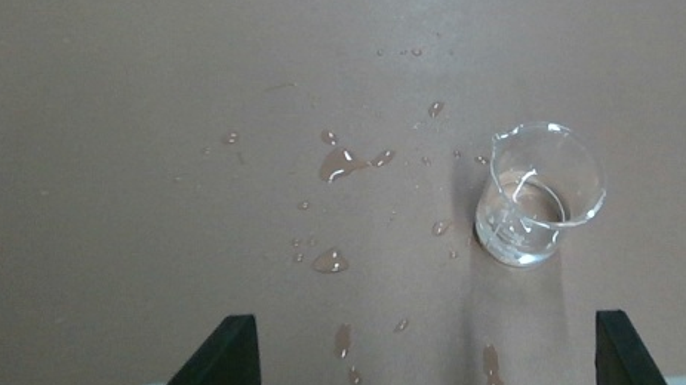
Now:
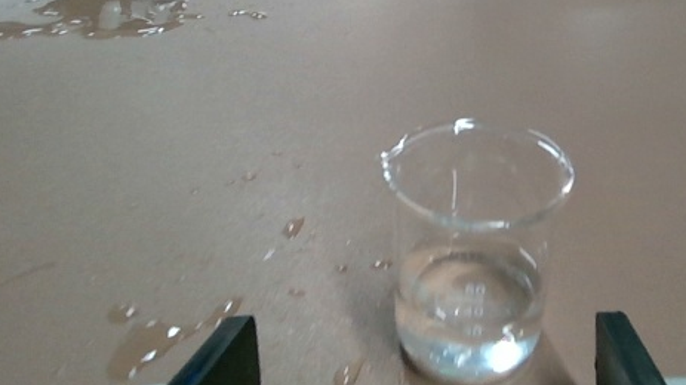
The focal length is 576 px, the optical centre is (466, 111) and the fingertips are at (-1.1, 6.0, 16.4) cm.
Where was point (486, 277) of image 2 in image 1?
[539, 202]
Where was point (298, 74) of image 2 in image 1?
out of view
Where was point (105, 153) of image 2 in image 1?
out of view
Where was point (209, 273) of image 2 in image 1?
[379, 126]
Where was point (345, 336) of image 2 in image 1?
[446, 202]
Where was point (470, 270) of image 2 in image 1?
[532, 193]
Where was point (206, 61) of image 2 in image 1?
out of view
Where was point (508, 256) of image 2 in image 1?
[557, 193]
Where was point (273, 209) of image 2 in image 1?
[426, 88]
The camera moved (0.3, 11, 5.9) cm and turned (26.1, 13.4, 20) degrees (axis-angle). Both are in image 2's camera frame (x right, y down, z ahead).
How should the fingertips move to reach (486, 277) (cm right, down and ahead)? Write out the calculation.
In image 1: (539, 202)
Lens distortion: small
With the camera's turn undone = (539, 202) rotated by (-26.1, -13.4, -20) degrees = (489, 494)
Parallax in y = 494 − 277 = 217 px
Pixels from centre = 494 − 111 = 383 px
Depth = (focal length × move down − pixels from centre × move ahead) / parallax = (576 × 11 − 383 × 5.9) / 217 = (6336 − 2259.7) / 217 = 4076.3 / 217 = 18.8 cm
Right of the camera = (x − centre x) × depth / focal length = (486 − 466) × 18.8 / 576 = 0.7 cm
Down from the camera = (y − centre y) × depth / focal length = (277 − 111) × 18.8 / 576 = 5.4 cm
Offset = (right, down, depth) − fingertips = (0.7, 5.4, 18.8) − (-1.1, 6.0, 16.4) = (1.8, -0.6, 2.4) cm
Would closing now pinch that exact spot? no
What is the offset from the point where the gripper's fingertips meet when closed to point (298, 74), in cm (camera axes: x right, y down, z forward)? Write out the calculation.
In image 1: out of view, so can't triangulate
Depth ≈ 33.6 cm
Right of the camera = (x − centre x) × depth / focal length = (298 − 466) × 33.6 / 576 = -9.8 cm
Down from the camera = (y − centre y) × depth / focal length = (74 − 111) × 33.6 / 576 = -2.2 cm
Offset = (right, down, depth) − fingertips = (-9.8, -2.2, 33.6) − (-1.1, 6.0, 16.4) = (-8.7, -8.2, 17.2) cm
Would closing now pinch that exact spot? no
